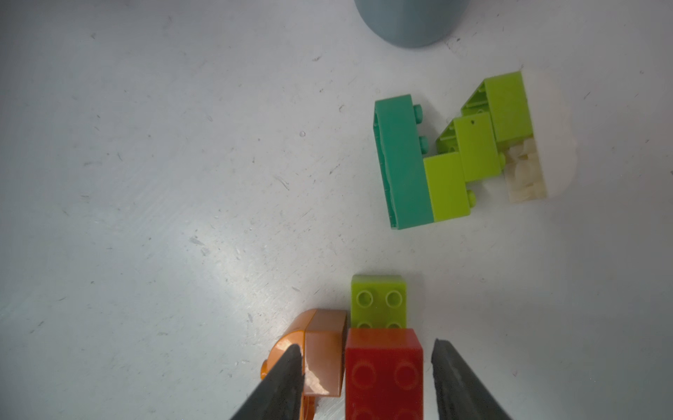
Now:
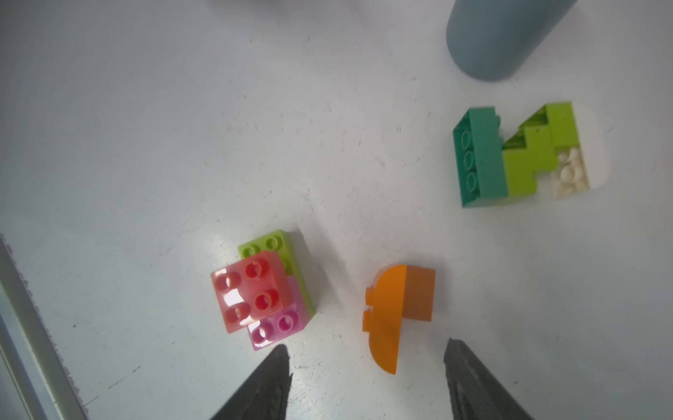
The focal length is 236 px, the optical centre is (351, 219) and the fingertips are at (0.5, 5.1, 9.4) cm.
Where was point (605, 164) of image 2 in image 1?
[567, 157]
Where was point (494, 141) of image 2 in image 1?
[412, 146]
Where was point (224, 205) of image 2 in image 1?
[94, 263]
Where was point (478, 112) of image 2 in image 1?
[388, 107]
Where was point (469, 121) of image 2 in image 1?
[378, 121]
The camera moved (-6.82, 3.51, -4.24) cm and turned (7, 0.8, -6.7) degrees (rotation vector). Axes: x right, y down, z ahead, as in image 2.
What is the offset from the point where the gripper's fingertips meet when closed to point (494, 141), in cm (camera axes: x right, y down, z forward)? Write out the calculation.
Same point in image 1: (412, 146)
Lens distortion: small
With the camera's turn undone = (412, 146) rotated by (-7, -0.8, 6.7) degrees = (413, 184)
Disparity in x = 413 − 494 = -81 px
Pixels from centre = 413 − 351 = 62 px
Depth = (focal length × move right − pixels from centre × move ahead) ÷ disparity = (236 × (-6.82) − 62 × (-4.24)) ÷ (-81) = (-1609.52 − (-262.88)) ÷ (-81) = -1346.64 ÷ (-81) = 16.6 cm
Right of the camera ≈ 10.0 cm
Down from the camera ≈ -5.2 cm
Offset = (right, down, depth) − fingertips = (10.0, -5.2, 16.6) − (0.5, 5.1, 9.4) = (9.5, -10.3, 7.2) cm
Would the fingertips close on that exact spot? no
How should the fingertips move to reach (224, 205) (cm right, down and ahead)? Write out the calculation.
Same point in image 1: (94, 263)
Lens distortion: small
With the camera's turn undone = (94, 263) rotated by (-7, -0.8, 6.7) degrees = (75, 262)
Disparity in x = 75 − 224 = -149 px
Pixels from centre = 75 − 351 = -276 px
Depth = (focal length × move right − pixels from centre × move ahead) ÷ disparity = (236 × (-6.82) − (-276) × (-4.24)) ÷ (-149) = (-1609.52 − 1170.24) ÷ (-149) = -2779.76 ÷ (-149) = 18.7 cm
Right of the camera ≈ -10.2 cm
Down from the camera ≈ -1.0 cm
Offset = (right, down, depth) − fingertips = (-10.2, -1.0, 18.7) − (0.5, 5.1, 9.4) = (-10.7, -6.1, 9.3) cm
Would the fingertips close on that exact spot? no
